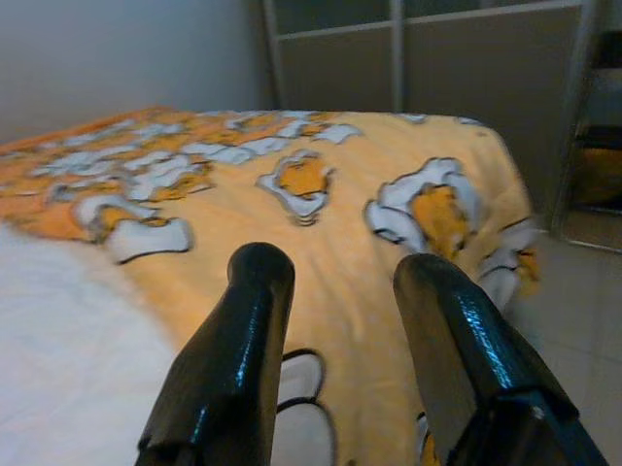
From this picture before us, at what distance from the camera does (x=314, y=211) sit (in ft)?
1.828

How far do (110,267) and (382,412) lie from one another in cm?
37.8

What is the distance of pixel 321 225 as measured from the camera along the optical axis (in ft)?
1.719

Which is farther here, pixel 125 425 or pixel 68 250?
pixel 68 250

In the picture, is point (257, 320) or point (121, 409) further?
point (121, 409)

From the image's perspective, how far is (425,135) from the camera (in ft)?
2.715

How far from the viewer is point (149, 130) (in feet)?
3.895

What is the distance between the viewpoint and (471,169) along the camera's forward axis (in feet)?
2.422

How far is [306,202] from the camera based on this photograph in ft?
1.909

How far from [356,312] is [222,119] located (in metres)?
0.902

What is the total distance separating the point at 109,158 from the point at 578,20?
1.427 meters

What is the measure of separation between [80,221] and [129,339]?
10.83 inches

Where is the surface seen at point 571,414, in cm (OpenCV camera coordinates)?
(3.9, 2.7, 6.1)

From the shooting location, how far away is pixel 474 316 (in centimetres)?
7.0

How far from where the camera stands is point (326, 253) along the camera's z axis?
18.79 inches

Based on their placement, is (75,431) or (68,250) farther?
(68,250)

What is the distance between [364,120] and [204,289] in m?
0.659

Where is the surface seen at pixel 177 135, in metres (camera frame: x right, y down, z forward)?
(-0.373, -0.271, 1.081)

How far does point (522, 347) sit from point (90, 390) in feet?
1.242

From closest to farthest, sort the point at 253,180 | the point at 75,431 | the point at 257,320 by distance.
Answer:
the point at 257,320
the point at 75,431
the point at 253,180

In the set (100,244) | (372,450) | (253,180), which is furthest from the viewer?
(253,180)

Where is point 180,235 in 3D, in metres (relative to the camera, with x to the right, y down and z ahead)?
(-0.176, 0.001, 0.523)

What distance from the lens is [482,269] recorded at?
71.1 centimetres
